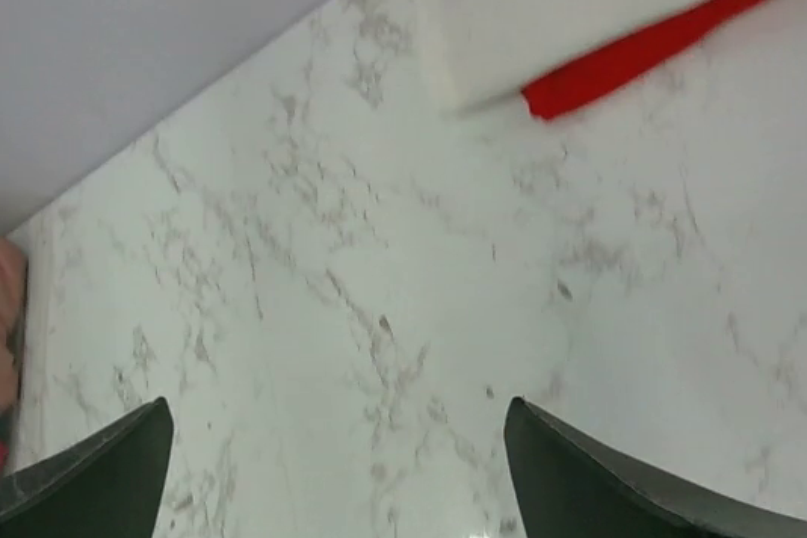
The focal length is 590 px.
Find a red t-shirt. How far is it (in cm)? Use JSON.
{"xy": [650, 43], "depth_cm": 35.5}
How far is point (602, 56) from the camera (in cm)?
36.7
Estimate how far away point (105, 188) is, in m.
0.671
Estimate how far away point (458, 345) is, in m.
0.403
